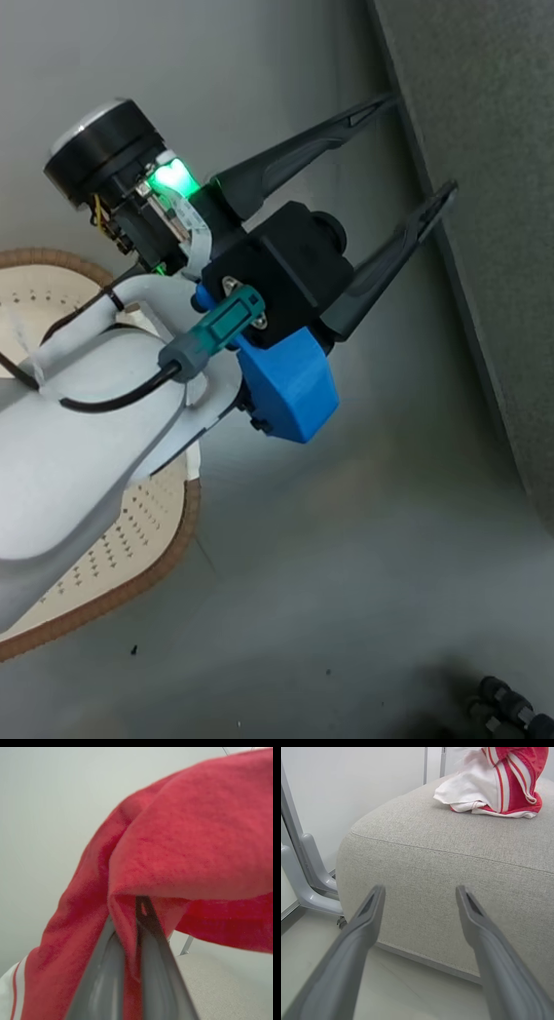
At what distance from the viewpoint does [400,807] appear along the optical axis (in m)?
0.354

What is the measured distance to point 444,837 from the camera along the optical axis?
0.889 feet

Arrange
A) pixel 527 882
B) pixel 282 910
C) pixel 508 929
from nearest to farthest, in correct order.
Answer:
pixel 527 882 → pixel 508 929 → pixel 282 910

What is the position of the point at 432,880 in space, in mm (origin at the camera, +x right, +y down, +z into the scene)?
(21, -5, 265)

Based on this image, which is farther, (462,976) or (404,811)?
(462,976)

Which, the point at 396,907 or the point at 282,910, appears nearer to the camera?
the point at 396,907

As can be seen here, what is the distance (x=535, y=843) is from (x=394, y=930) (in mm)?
270

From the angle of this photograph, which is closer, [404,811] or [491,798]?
[491,798]

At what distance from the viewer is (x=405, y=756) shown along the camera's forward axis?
38.49 inches

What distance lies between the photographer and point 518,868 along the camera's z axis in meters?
0.229

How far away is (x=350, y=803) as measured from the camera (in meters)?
0.674

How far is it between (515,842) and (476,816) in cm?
8.2

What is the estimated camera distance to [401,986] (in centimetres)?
43.5

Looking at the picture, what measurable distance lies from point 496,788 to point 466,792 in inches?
1.84

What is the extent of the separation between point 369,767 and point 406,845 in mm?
624

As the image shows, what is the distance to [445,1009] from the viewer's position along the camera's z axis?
1.298 feet

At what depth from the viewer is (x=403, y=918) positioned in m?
0.319

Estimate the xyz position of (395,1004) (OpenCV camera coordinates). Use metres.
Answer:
(-0.047, 0.261, 0.405)

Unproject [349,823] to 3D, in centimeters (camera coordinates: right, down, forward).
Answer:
(-25.6, -22.4, 69.6)

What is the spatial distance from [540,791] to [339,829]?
62.3cm

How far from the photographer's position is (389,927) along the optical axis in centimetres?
34.9

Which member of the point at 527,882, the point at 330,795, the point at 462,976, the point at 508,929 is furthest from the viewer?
the point at 330,795

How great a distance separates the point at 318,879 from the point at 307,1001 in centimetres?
61.7
